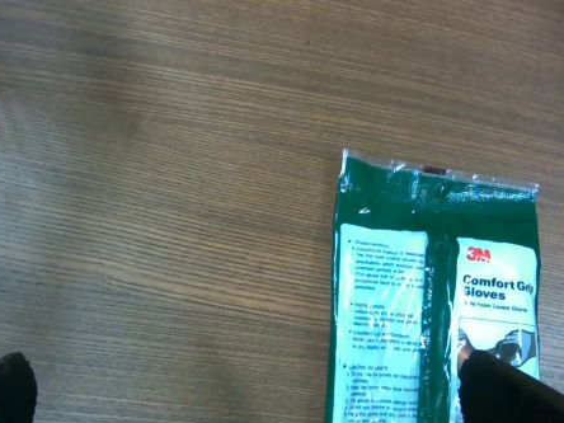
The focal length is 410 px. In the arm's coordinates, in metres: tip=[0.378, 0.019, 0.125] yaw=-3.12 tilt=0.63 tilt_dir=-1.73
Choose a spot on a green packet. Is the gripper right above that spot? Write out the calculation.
Green packet: pixel (436, 241)
Spot straight below the gripper: (216, 330)
Gap right in the image ≈ 0.127 m
Gap up in the image ≈ 0.051 m
Image right, in the arm's axes = (cos(yaw), sin(yaw)) = (cos(-3.12), sin(-3.12)) = (-1.000, -0.022)
Image up, in the arm's axes = (-sin(yaw), cos(yaw)) = (0.022, -1.000)
Move = gap right · image right + gap up · image up = 0.127 · (-1.000, -0.022) + 0.051 · (0.022, -1.000) = (-0.126, -0.054) m
Target = tip + move = (0.378, 0.019) + (-0.126, -0.054) = (0.252, -0.035) m
Length of the move = √((-0.126)² + (-0.054)²) = 0.137 m
Lined up (within 0.02 m)? 0.137 ≥ 0.02, so no
